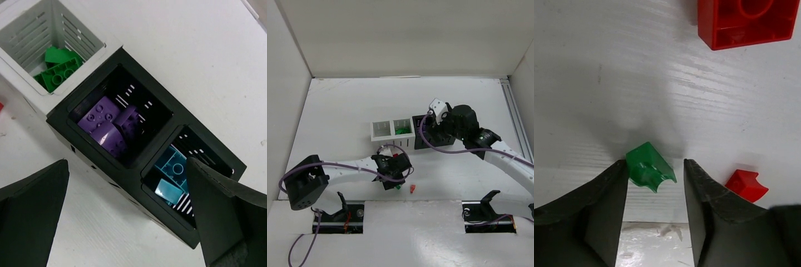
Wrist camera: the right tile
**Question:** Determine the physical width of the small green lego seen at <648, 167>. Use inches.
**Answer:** 0.9 in

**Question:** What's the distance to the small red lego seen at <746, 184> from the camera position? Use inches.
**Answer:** 6.4 in

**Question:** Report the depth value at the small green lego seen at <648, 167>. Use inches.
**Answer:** 5.3 in

